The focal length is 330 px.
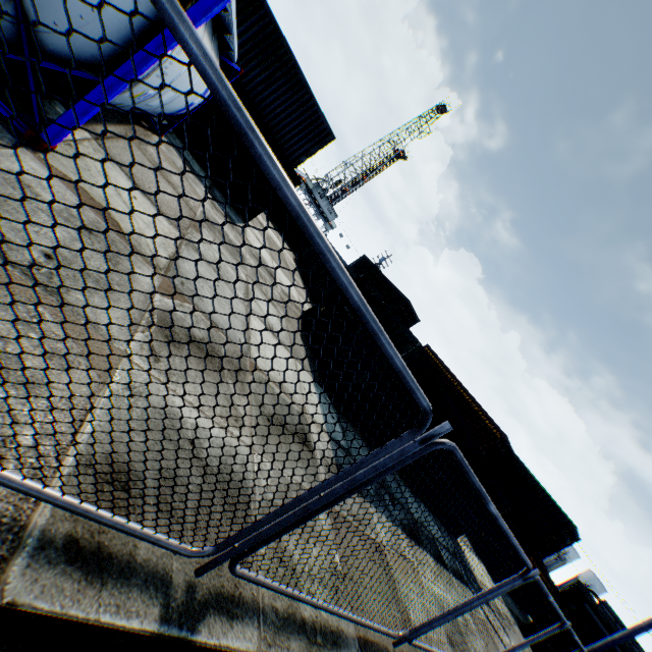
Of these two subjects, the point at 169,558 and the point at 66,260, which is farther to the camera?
the point at 66,260

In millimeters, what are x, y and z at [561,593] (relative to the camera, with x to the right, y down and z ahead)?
(33775, 38298, 46688)

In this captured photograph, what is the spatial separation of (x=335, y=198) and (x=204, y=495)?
66.8m

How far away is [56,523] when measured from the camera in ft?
6.21

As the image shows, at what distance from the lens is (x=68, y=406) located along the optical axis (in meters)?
2.36

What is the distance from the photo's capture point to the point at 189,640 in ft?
7.13

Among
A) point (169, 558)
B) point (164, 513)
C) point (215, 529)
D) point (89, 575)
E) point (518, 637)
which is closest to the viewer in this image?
point (89, 575)

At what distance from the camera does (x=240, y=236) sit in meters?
11.6

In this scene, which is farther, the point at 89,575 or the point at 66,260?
the point at 66,260

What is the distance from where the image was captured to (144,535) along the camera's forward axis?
6.94 ft

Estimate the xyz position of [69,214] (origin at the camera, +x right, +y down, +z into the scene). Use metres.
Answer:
(-2.89, -1.26, 3.67)

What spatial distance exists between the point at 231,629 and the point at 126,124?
9.31 metres

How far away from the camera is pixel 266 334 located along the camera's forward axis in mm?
7586

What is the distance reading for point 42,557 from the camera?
5.74 feet

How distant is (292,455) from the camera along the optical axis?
5.14 meters

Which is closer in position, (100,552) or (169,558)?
(100,552)

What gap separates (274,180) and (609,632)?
68268 mm

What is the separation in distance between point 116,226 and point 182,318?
1.50m

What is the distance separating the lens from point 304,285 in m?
20.5

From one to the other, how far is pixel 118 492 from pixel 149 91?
537 centimetres

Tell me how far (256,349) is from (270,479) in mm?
2774

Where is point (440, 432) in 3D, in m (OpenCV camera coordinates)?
(0.78, 0.73, 2.22)

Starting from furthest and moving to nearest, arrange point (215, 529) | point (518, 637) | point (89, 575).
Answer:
point (518, 637)
point (215, 529)
point (89, 575)
